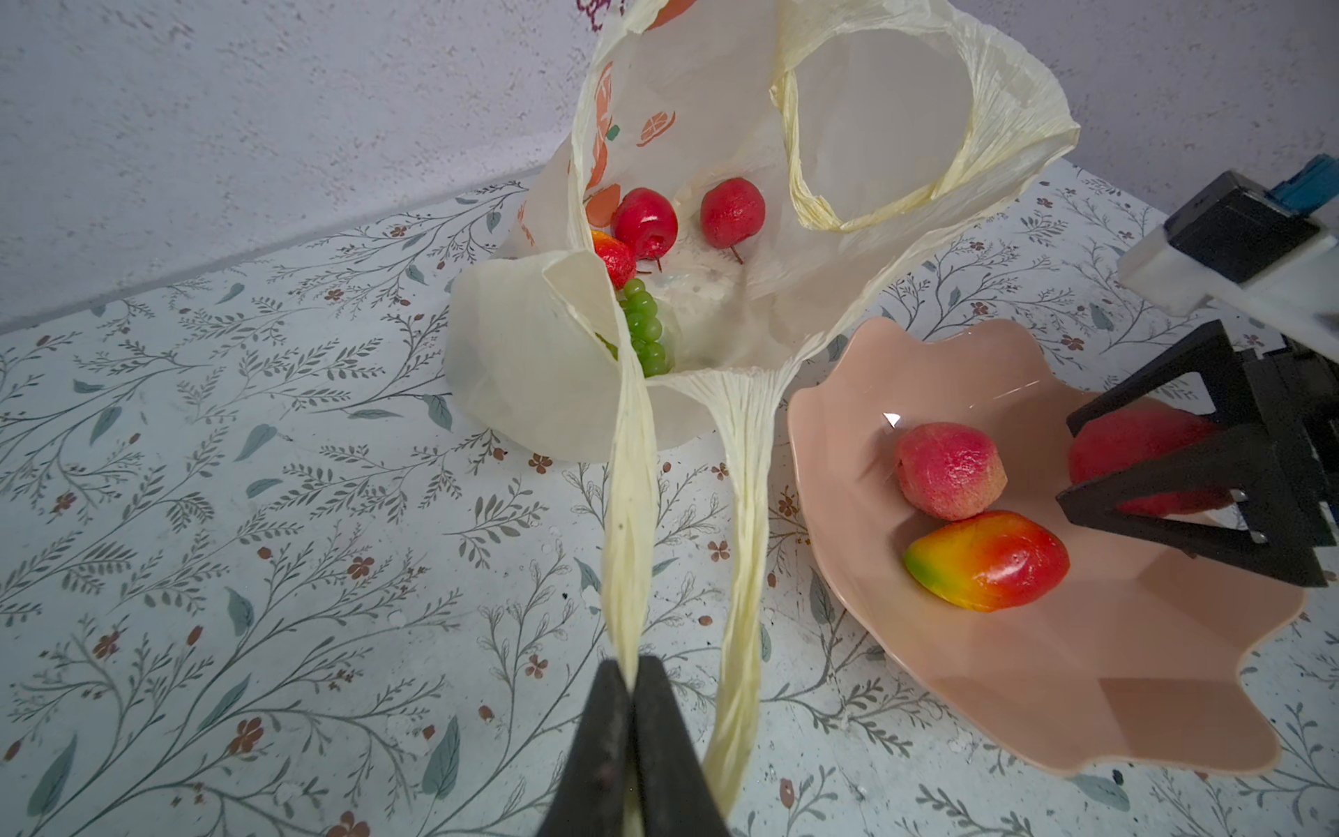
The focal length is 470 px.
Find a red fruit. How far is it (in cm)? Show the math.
Pixel: (644, 216)
Edge pixels: (622, 200), (671, 246)
Apparent size = √((671 - 622)² + (246 - 200)²) = 67 px
Actual size ≈ 5.7 cm
Depth = focal length · actual size / apparent size = 470 · 5.7 / 67 = 40.0 cm
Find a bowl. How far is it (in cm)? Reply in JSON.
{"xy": [1090, 675], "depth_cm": 24.2}
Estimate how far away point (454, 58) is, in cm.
45.1
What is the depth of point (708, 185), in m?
0.430
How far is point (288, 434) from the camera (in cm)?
33.8
